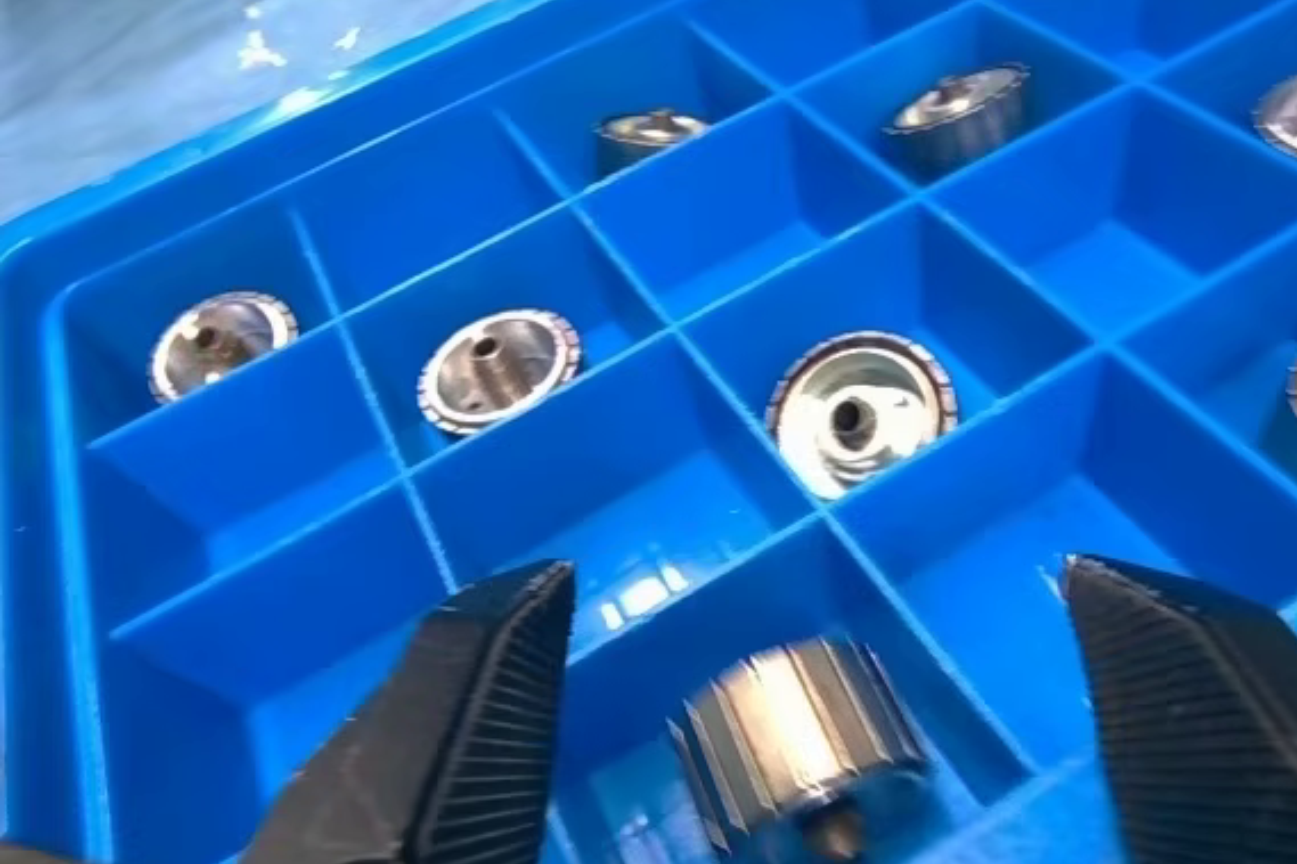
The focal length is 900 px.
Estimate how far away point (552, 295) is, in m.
0.205
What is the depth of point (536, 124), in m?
0.227
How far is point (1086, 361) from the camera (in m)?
0.149
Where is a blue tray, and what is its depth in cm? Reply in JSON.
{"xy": [1097, 406], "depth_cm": 15.9}
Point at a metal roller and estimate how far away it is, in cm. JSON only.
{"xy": [803, 757], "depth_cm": 12.7}
